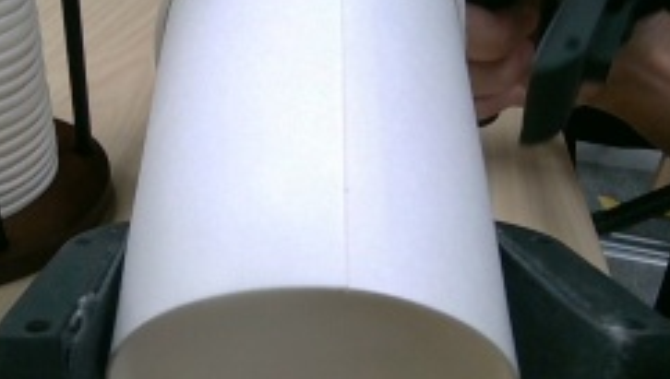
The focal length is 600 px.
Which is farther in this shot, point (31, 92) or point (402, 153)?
point (31, 92)

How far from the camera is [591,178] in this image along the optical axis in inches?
55.99

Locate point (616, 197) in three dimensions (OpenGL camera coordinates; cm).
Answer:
(58.9, -2.1, -137.0)

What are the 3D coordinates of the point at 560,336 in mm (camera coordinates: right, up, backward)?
(27, -18, -77)

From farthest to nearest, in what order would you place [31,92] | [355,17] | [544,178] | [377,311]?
[544,178], [31,92], [355,17], [377,311]

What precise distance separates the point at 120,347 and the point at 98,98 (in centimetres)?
26.7

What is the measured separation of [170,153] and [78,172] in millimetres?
175

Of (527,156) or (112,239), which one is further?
(527,156)

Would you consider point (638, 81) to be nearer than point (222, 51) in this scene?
No

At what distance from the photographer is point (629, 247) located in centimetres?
121.4

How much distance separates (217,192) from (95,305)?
0.02 metres

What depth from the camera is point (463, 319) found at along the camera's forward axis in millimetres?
67

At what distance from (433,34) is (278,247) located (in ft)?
0.15

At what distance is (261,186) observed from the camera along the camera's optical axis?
0.07m

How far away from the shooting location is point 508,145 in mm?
325

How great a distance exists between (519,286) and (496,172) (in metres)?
0.22

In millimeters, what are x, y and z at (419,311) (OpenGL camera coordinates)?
(9, -13, -64)

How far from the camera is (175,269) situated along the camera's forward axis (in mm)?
66

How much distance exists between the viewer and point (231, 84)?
79 mm

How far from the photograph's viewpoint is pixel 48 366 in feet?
0.20

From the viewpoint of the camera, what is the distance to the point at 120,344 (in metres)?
0.07

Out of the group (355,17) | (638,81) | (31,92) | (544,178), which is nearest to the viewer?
(355,17)

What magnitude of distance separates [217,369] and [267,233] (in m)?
0.02
